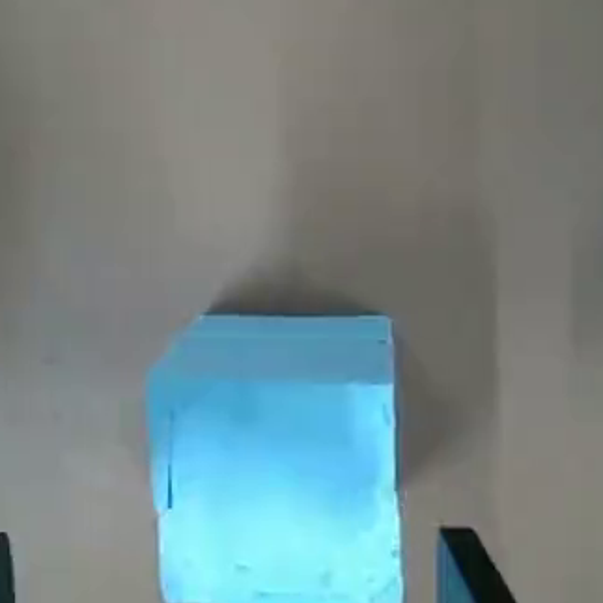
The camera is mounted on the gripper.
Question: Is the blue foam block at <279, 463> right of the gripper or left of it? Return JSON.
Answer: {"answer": "right"}

